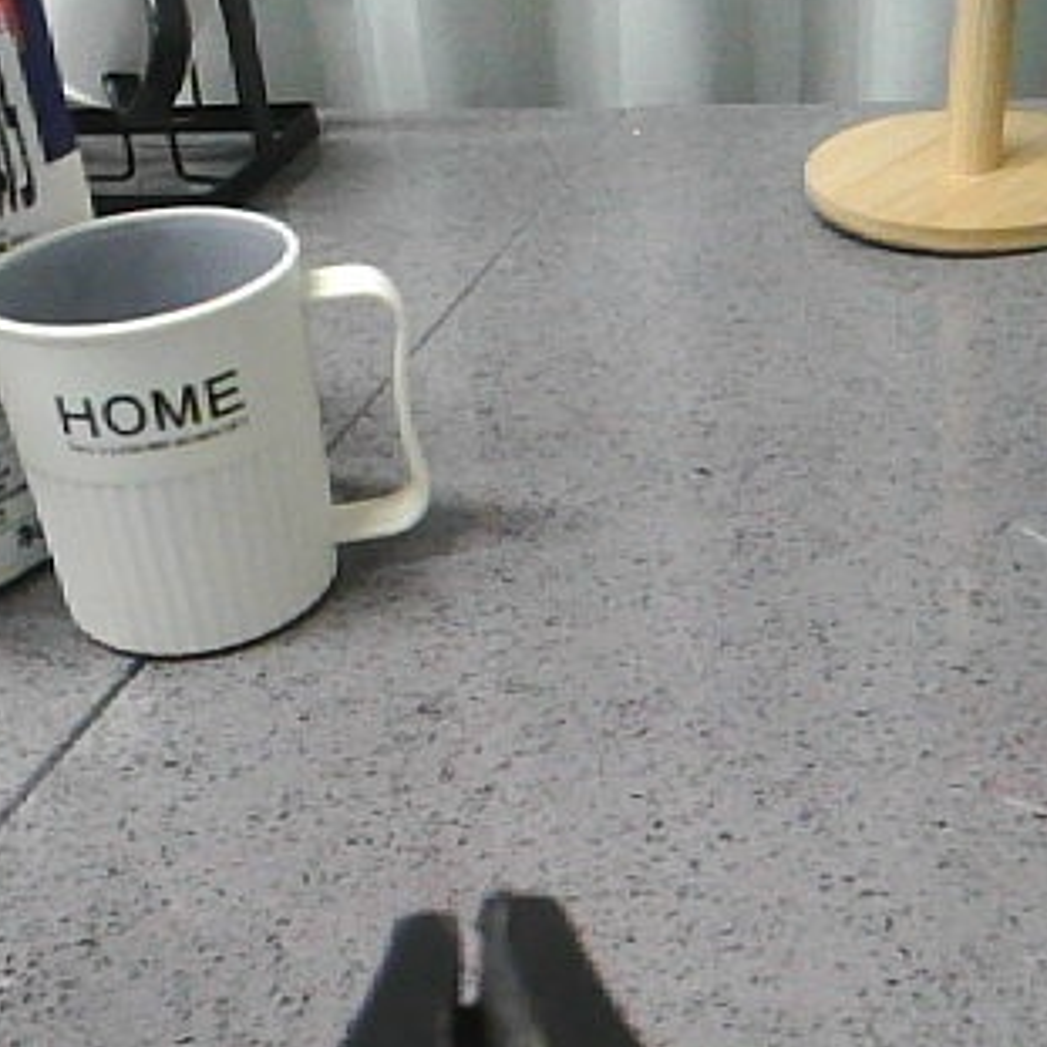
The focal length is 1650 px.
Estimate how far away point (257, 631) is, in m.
0.437
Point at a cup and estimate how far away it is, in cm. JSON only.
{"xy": [143, 334], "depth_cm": 38.2}
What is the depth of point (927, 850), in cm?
34.5
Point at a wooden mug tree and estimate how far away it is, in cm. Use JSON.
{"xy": [967, 180], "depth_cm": 63.4}
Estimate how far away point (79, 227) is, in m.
0.439
